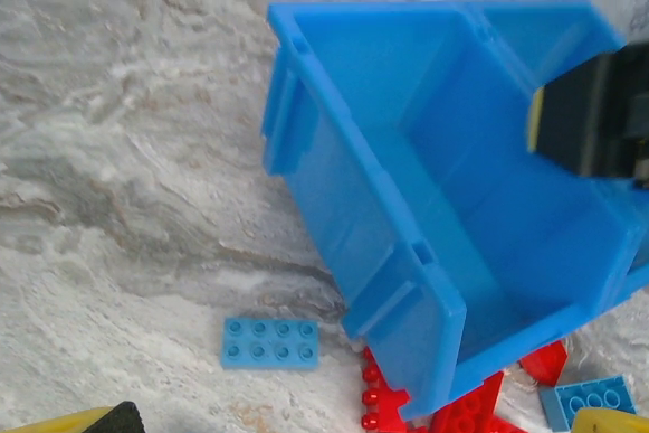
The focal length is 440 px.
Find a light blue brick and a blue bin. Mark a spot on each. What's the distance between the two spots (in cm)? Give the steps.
Light blue brick: at (562, 401), depth ≈ 32.4 cm
Blue bin: at (470, 254), depth ≈ 34.5 cm
Offset across the image ≈ 12.6 cm
Depth offset = 34.5 − 32.4 = 2.1 cm
Distance = √(offset across the image² + depth offset²) = √(12.6² + 2.1²) = 12.8 cm
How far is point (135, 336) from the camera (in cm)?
29.7
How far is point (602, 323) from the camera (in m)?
0.381
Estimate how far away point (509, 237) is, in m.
0.315
